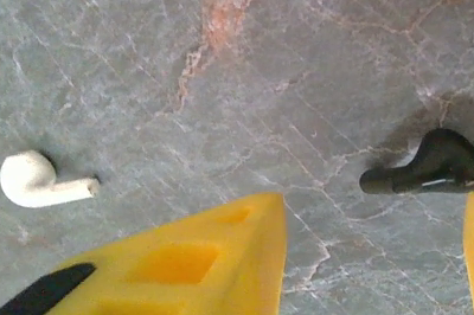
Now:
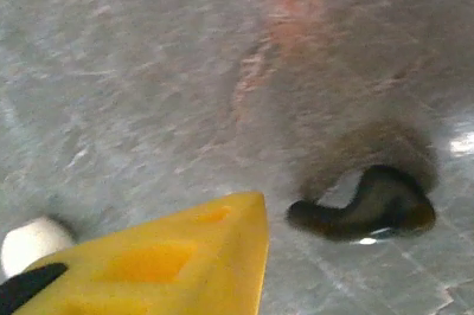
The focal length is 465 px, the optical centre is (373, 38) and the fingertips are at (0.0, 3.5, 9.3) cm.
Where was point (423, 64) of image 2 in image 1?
[308, 76]
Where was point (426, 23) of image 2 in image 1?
[309, 47]
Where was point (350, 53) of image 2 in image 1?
[259, 61]
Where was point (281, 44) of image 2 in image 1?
[213, 47]
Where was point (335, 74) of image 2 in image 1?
[249, 73]
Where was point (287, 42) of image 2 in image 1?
[218, 46]
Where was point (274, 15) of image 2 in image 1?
[209, 26]
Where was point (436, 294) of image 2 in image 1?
[319, 249]
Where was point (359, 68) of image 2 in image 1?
[265, 72]
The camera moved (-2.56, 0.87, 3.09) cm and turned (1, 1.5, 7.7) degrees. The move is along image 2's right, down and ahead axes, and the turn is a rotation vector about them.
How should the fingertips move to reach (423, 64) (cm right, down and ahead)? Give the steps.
In image 1: (308, 76)
Lens distortion: small
Corrected for the turn = (308, 76) rotated by (-1, -1.5, -7.7) degrees = (302, 94)
Shift in x = 302 - 423 = -121 px
Pixels from centre = 302 - 373 = -71 px
Depth = (focal length * move right - pixels from centre * move ahead) / shift = (465 * (-2.56) - (-71) * 3.09) / (-121) = (-1190.4 - (-219.39)) / (-121) = -971.01 / (-121) = 8.0 cm
Right of the camera = (x - centre x) * depth / focal length = (423 - 373) * 8.0 / 465 = 0.9 cm
Down from the camera = (y - centre y) * depth / focal length = (64 - 38) * 8.0 / 465 = 0.4 cm
From the fingertips = (right, down, depth) - fingertips = (0.9, 0.4, 8.0) - (0.0, 3.5, 9.3) = (0.9, -3.1, -1.3) cm
Would the fingertips close on that exact spot? no
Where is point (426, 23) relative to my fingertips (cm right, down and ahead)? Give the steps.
In image 1: (309, 47)
Lens distortion: small
Corrected for the turn = (309, 47) rotated by (-1, -1.5, -7.7) degrees = (299, 65)
Shift in x = 299 - 426 = -127 px
Pixels from centre = 299 - 373 = -74 px
Depth = (focal length * move right - pixels from centre * move ahead) / shift = (465 * (-2.56) - (-74) * 3.09) / (-127) = (-1190.4 - (-228.66)) / (-127) = -961.74 / (-127) = 7.6 cm
Right of the camera = (x - centre x) * depth / focal length = (426 - 373) * 7.6 / 465 = 0.9 cm
Down from the camera = (y - centre y) * depth / focal length = (23 - 38) * 7.6 / 465 = -0.2 cm
From the fingertips = (right, down, depth) - fingertips = (0.9, -0.2, 7.6) - (0.0, 3.5, 9.3) = (0.9, -3.7, -1.7) cm
Would the fingertips close on that exact spot? no
